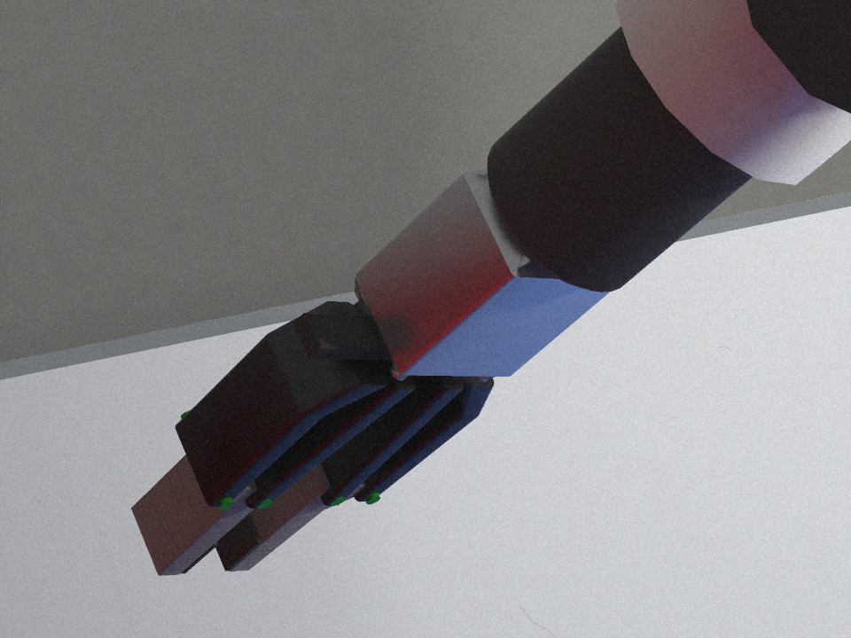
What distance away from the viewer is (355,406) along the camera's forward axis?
2.482 feet

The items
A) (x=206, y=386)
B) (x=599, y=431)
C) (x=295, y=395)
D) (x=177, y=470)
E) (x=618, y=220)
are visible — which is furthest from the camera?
(x=599, y=431)

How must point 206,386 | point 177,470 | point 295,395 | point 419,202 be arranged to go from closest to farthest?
point 295,395
point 177,470
point 206,386
point 419,202

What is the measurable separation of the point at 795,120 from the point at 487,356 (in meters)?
0.128

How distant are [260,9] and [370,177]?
23.2 centimetres

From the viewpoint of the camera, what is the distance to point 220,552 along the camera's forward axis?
82.6 cm

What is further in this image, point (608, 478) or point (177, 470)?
point (608, 478)

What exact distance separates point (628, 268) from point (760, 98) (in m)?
0.074

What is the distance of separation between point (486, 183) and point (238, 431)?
0.104m

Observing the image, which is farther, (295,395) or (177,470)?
(177,470)

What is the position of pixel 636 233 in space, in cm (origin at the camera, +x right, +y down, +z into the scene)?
(5.4, -2.2, 69.8)

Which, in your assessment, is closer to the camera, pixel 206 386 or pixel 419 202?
pixel 206 386

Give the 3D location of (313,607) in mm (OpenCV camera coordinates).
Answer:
(-49, 125, 1187)

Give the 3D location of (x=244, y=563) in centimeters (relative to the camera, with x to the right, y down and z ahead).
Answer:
(-5.5, 7.4, 82.5)

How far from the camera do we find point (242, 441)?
0.758 metres

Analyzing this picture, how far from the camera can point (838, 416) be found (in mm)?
1296

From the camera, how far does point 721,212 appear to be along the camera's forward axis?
3.172m

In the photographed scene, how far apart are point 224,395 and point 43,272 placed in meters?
2.190

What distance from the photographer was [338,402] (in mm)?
741

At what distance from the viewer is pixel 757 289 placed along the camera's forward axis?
4.113 feet

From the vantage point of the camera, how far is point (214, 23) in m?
2.905

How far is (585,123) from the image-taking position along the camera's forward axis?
689 millimetres
